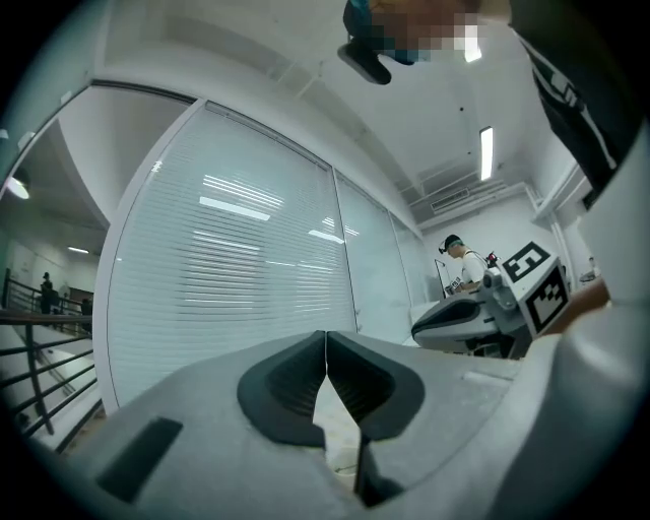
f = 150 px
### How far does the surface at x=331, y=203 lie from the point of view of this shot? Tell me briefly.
Roughly 1064 mm.

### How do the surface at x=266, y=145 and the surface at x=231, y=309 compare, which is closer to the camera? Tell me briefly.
The surface at x=231, y=309, by the look of it.

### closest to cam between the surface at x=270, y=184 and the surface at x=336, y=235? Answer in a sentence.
I'd say the surface at x=270, y=184.

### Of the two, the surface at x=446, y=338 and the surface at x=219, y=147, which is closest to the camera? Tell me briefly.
The surface at x=446, y=338, by the look of it.

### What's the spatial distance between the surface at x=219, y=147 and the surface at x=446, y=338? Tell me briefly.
Close to 1035 mm.

